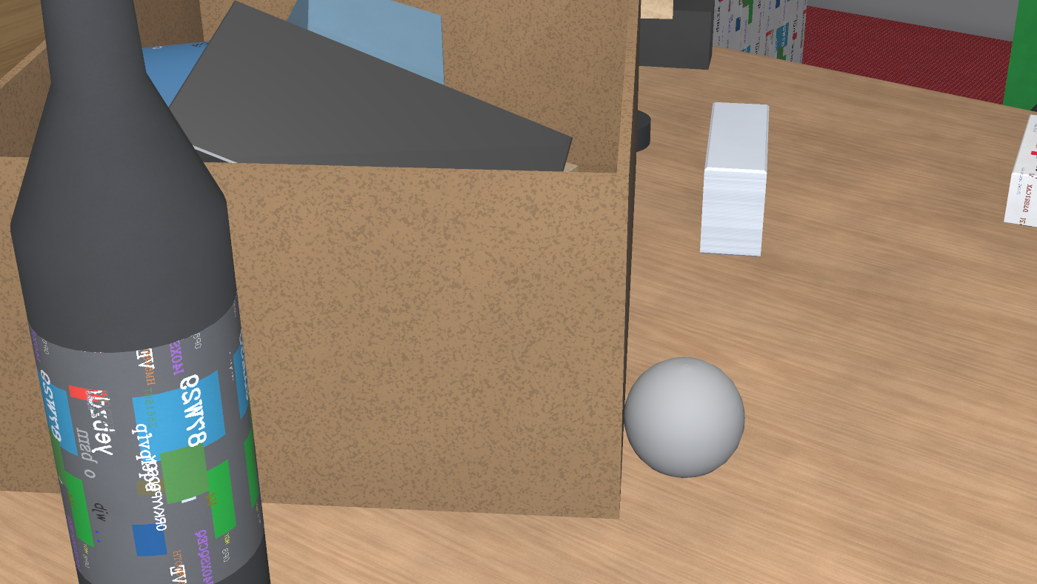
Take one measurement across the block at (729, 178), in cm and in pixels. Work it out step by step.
True size ≈ 3.7 cm
Edge pixels: (704, 177), (766, 181)
Size in pixels = √((766 - 704)² + (181 - 177)²) = 62 px
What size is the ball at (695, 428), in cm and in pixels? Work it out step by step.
True size ≈ 5.6 cm
Edge pixels: (641, 375), (727, 460)
Size in pixels = √((727 - 641)² + (460 - 375)²) = 121 px
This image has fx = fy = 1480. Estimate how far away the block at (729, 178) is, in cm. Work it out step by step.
Distance = focal length · true size / size in pixels = 1480 · 3.7 / 62 = 88.3 cm
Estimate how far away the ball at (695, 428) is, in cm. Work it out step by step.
Distance = focal length · true size / size in pixels = 1480 · 5.6 / 121 = 68.5 cm
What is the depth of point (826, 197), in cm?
97.6
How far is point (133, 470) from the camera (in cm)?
54.0
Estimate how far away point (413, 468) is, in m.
0.671
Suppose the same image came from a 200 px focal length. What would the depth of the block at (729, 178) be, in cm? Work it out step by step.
Distance = focal length · true size / size in pixels = 200 · 3.7 / 62 = 11.9 cm
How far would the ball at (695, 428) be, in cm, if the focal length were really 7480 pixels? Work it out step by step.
Distance = focal length · true size / size in pixels = 7480 · 5.6 / 121 = 346.2 cm
